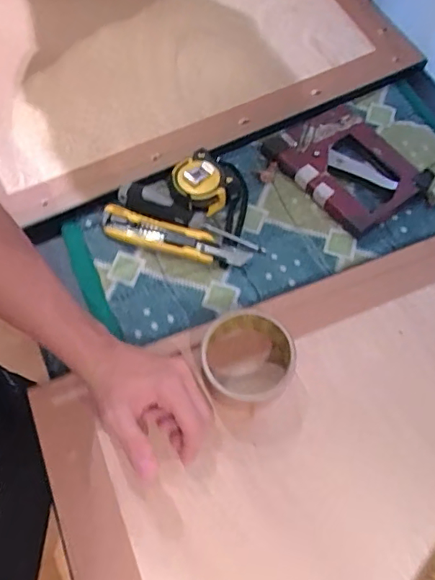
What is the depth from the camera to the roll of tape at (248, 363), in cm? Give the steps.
Edges: (243, 309), (243, 405)
Physical size across the view ≈ 8.9 cm
Apparent size = 405 − 309 = 96 px
Focal length ≈ 520 px
Distance from the camera = focal length × physical size ÷ apparent size = 520 × 8.9 ÷ 96 = 48.2 cm
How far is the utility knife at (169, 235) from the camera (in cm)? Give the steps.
Edges: (102, 218), (248, 262)
Physical size across the view ≈ 16.5 cm
Apparent size = √((248 − 102)² + (262 − 218)²) = 152 px
Distance from the camera = focal length × physical size ÷ apparent size = 520 × 16.5 ÷ 152 = 56.4 cm
